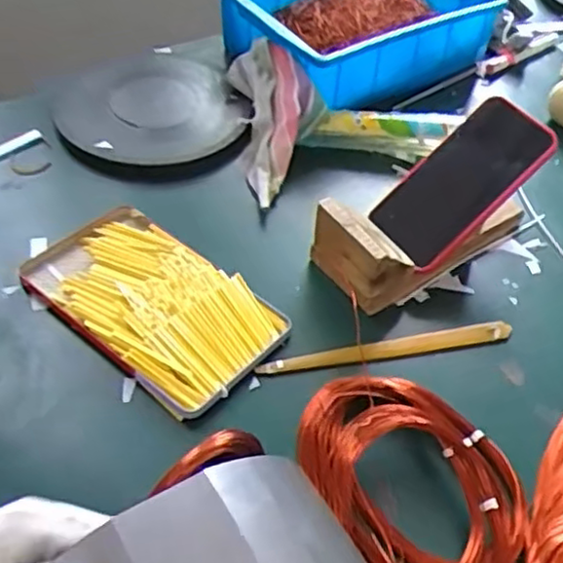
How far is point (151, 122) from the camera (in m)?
0.681
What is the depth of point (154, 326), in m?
0.547
